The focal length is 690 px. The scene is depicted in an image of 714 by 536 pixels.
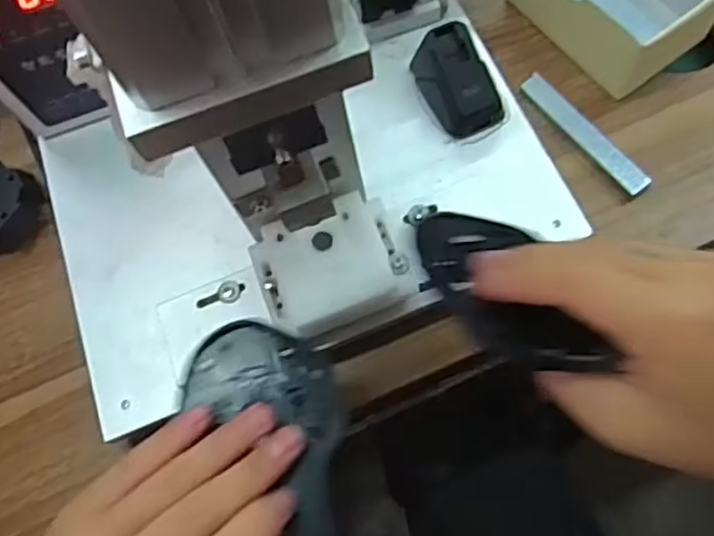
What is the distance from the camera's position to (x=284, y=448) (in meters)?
0.310

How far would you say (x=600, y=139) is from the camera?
43.8cm

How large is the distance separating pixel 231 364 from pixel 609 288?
174 mm

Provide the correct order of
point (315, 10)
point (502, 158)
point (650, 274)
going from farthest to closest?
1. point (502, 158)
2. point (650, 274)
3. point (315, 10)

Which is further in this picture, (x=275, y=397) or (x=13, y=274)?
(x=13, y=274)

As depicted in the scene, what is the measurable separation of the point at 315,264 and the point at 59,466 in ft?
0.642

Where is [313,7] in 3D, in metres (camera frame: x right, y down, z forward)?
(-0.011, -0.068, 0.171)

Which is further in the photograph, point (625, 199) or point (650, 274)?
point (625, 199)

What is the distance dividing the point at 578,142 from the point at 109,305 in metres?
0.312

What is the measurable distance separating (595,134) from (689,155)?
0.201 feet

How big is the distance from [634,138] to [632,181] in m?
0.039

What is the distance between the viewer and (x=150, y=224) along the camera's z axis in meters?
0.442

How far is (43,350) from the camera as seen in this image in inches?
17.68

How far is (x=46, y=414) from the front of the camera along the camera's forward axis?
43.7 centimetres

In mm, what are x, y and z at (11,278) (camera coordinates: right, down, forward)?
(-222, 4, 463)

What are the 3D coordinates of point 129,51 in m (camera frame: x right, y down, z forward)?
(-0.054, -0.053, 0.164)

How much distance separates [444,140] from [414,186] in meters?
0.038

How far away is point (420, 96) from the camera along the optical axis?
445 mm

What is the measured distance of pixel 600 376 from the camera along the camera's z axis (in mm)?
263

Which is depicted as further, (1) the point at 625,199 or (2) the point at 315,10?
(1) the point at 625,199

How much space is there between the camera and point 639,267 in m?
0.251

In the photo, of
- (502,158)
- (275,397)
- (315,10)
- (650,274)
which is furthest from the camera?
(502,158)

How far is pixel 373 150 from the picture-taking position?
17.50 inches
